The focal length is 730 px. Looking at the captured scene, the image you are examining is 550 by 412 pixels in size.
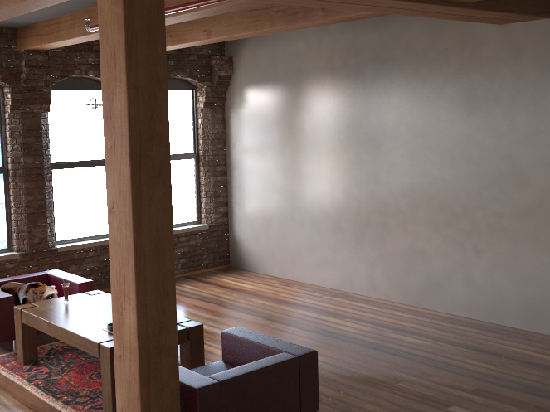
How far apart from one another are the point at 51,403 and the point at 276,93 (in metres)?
5.49

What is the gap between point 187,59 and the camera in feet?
33.5

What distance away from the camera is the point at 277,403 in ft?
16.4

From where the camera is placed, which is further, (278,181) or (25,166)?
(278,181)

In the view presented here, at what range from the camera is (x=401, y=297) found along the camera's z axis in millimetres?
8805

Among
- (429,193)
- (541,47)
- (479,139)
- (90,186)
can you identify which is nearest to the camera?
(541,47)

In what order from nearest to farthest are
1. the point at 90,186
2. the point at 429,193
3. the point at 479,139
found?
1. the point at 479,139
2. the point at 429,193
3. the point at 90,186

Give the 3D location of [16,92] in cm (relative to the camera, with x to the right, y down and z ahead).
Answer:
(-308, -136, 852)

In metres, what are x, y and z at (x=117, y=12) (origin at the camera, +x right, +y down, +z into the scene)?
(-0.91, -1.12, 4.14)

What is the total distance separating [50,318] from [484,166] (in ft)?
15.2

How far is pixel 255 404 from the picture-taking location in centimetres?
487

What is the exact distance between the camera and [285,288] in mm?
9682

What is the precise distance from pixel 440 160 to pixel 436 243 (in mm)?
928

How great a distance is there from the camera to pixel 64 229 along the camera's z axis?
9.33m

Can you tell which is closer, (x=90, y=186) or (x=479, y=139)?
(x=479, y=139)

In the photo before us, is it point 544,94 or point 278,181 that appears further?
point 278,181

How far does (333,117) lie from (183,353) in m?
4.22

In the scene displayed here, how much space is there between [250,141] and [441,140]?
3.16m

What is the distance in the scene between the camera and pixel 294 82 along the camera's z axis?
9.70 metres

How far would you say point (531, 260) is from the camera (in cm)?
759

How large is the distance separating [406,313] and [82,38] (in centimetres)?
464

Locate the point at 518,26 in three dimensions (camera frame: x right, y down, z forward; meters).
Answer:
(2.39, -1.77, 7.41)

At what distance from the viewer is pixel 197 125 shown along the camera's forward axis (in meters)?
10.7
